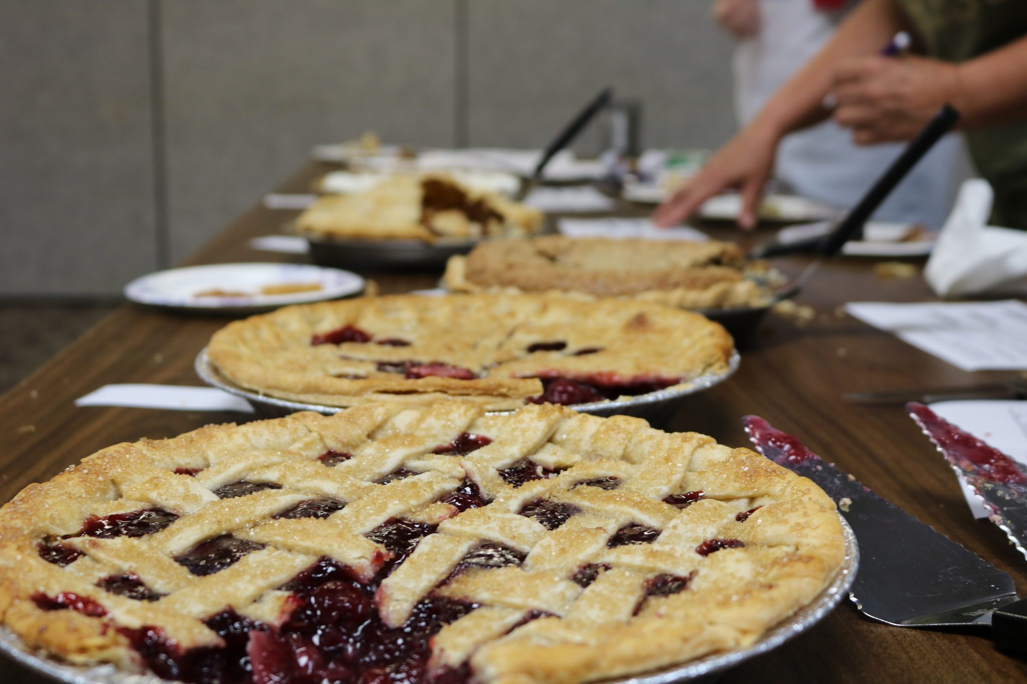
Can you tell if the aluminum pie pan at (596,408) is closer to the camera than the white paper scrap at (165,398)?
Yes.
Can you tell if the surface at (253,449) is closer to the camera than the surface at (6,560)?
No.
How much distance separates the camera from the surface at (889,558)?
587 mm.
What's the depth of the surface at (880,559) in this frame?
Looks like 586 mm.
